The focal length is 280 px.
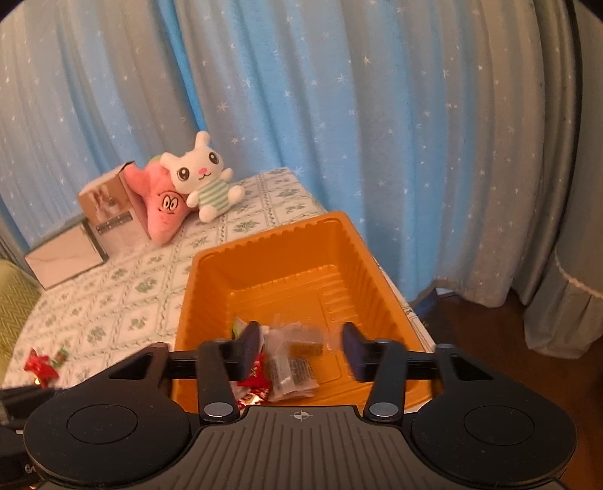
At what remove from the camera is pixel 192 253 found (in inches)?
19.89

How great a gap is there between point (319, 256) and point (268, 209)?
0.754 feet

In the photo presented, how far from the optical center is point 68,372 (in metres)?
0.329

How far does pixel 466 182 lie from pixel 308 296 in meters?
0.819

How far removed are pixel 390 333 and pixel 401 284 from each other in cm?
90.1

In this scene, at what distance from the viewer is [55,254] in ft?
1.769

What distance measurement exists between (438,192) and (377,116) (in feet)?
1.202

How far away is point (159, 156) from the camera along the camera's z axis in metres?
0.597

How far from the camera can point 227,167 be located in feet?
2.464

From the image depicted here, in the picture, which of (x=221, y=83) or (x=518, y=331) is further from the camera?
(x=518, y=331)

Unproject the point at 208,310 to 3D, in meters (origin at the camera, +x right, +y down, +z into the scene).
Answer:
(-0.112, 0.061, 0.334)

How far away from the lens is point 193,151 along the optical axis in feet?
1.822

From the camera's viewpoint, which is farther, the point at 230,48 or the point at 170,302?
the point at 230,48

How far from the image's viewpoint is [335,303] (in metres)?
0.340

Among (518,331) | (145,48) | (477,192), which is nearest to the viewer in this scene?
(145,48)

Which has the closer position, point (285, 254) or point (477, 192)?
point (285, 254)

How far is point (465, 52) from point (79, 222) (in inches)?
44.94

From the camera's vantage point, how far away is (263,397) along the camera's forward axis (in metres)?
0.240

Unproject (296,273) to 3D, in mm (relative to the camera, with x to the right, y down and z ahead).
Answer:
(-4, 18, 397)

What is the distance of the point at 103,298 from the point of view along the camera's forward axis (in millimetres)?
466

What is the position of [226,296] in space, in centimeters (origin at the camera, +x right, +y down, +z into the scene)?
(-10.3, 5.0, 39.0)

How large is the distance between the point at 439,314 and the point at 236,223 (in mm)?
1006

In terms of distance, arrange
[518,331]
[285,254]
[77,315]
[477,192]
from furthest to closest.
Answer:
[518,331] → [477,192] → [77,315] → [285,254]
